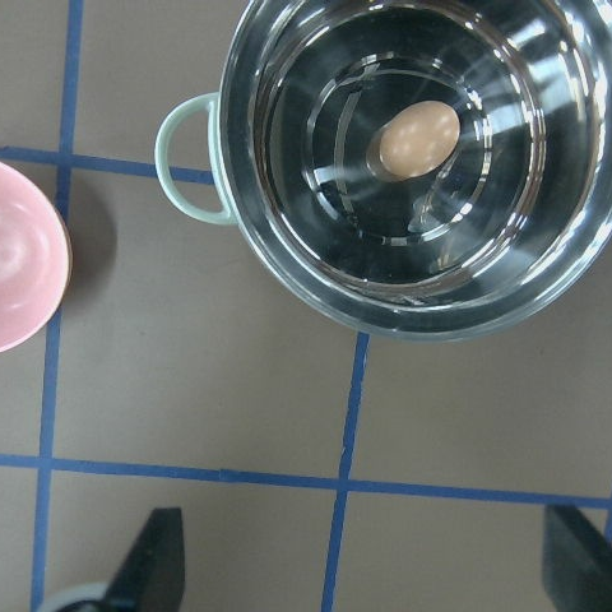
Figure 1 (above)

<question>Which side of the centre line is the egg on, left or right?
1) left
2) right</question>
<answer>2</answer>
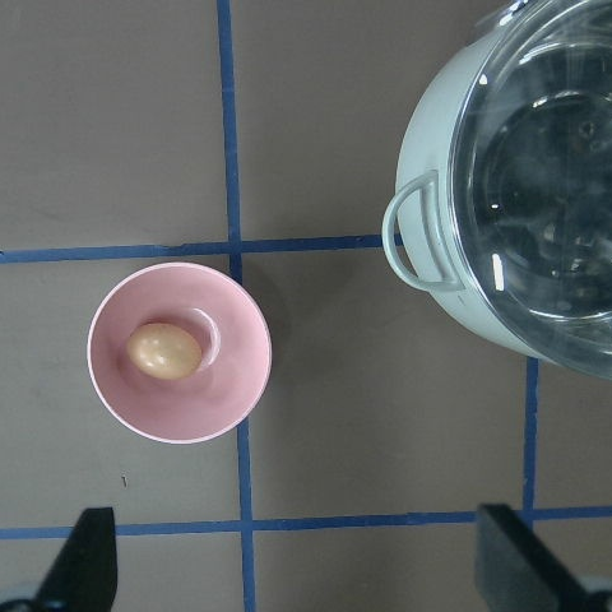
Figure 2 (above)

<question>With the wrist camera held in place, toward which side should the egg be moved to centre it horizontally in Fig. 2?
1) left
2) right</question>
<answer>2</answer>
